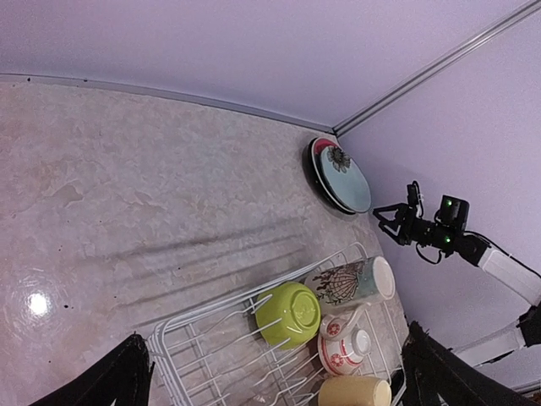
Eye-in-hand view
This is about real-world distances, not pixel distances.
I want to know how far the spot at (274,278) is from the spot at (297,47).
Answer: roughly 18.0in
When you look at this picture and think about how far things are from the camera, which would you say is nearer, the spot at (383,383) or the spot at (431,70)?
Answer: the spot at (383,383)
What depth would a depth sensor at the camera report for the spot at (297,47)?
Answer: roughly 22.0in
